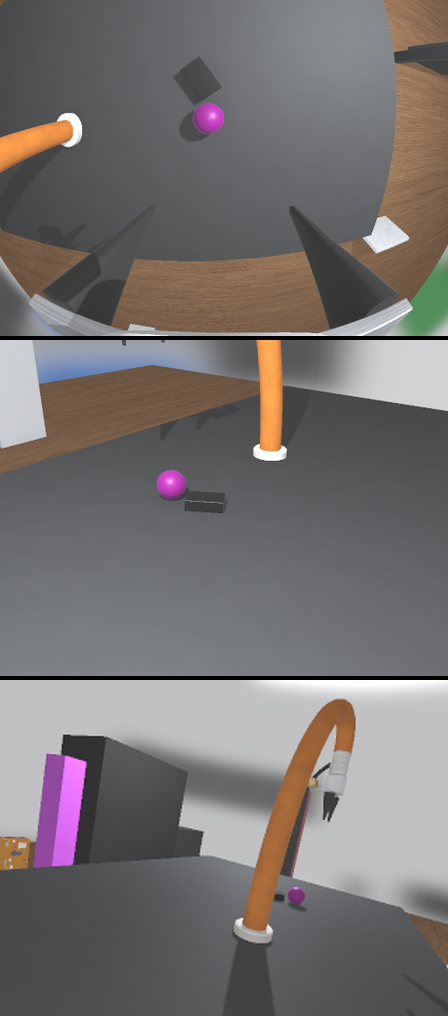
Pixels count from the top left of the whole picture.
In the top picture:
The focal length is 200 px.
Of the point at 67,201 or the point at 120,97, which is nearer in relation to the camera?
the point at 120,97

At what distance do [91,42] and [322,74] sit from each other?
559mm

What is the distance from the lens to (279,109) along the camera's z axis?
15.86 inches

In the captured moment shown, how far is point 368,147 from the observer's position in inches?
17.08

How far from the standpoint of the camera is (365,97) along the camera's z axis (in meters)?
0.390

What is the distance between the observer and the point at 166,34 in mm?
342

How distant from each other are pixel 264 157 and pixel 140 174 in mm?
296

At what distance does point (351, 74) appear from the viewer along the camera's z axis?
373 mm

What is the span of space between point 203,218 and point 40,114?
57.1 cm

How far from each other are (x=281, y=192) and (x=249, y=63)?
30.8 cm

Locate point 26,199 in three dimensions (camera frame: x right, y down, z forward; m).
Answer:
(-0.748, 0.120, 0.466)

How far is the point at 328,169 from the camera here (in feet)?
1.478

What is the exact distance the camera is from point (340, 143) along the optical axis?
0.429m

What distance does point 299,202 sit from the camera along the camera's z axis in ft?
1.569

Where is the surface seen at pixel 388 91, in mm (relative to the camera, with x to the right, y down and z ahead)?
(462, -210, 382)

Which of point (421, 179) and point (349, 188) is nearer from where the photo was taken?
point (349, 188)

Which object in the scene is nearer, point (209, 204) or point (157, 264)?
point (209, 204)
